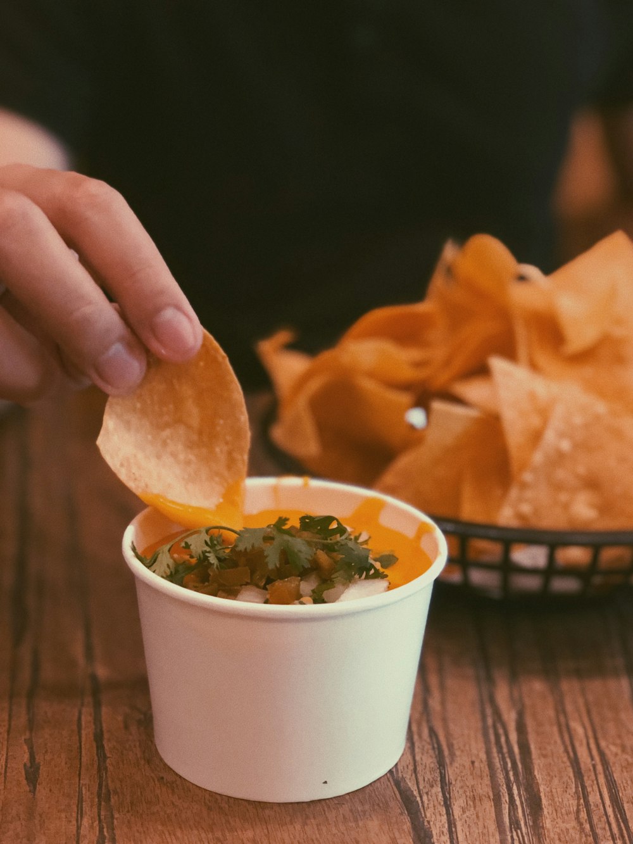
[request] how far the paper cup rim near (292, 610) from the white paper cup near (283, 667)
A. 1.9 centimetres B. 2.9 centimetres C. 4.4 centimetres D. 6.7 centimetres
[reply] A
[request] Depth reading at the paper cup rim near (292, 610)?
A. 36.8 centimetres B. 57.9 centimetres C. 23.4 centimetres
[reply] A
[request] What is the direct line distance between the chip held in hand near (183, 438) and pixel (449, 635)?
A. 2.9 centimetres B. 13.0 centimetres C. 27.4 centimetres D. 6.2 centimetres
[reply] B
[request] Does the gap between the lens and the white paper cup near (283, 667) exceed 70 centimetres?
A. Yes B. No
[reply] B
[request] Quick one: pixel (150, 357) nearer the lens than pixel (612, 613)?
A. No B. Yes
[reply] B
